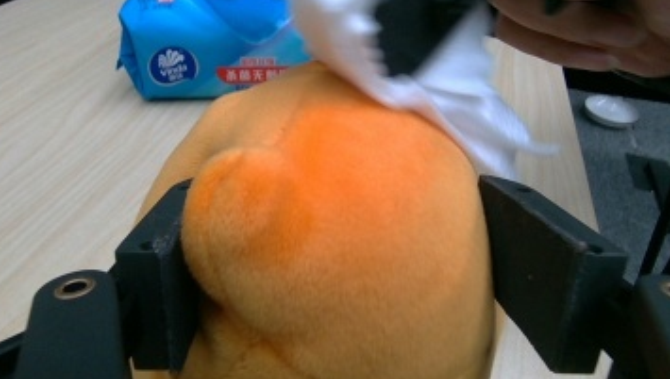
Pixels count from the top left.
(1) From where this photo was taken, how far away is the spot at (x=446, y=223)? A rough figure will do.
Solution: about 0.08 m
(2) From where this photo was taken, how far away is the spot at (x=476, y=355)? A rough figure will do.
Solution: about 0.08 m
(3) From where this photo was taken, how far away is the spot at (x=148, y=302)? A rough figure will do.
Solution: about 0.07 m
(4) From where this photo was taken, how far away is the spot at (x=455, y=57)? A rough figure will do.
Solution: about 0.11 m
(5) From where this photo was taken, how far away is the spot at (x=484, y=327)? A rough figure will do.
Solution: about 0.08 m
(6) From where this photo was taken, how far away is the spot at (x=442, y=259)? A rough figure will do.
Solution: about 0.07 m
